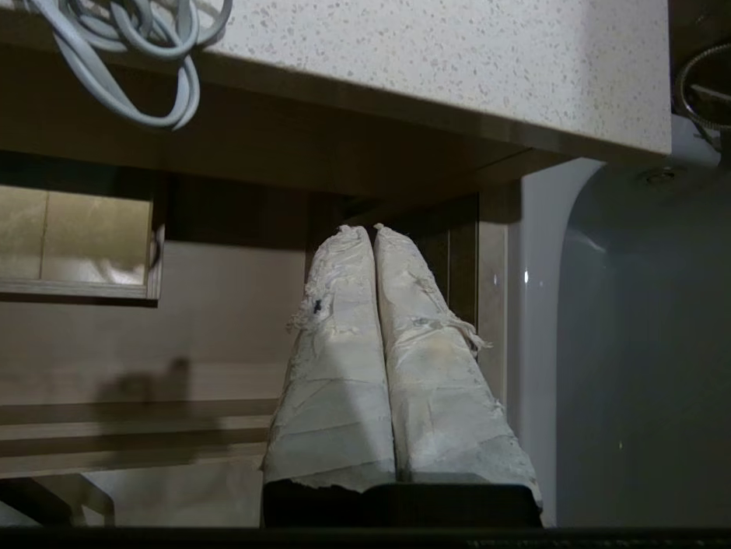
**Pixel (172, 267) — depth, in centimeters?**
Roughly 74.4 centimeters from the viewpoint.

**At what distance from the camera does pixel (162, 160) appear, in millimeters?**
510 millimeters or so.

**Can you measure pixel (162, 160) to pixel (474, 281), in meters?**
roughly 0.407 meters

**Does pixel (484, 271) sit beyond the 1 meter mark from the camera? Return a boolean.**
False

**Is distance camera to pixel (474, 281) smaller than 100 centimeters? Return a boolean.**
True

